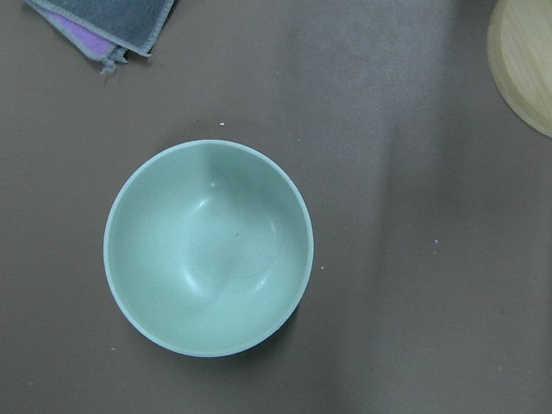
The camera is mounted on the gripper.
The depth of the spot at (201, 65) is 12.5 in.
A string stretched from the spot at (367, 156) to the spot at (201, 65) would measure 5.9 in.
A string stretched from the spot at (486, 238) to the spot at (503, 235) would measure 0.5 in.
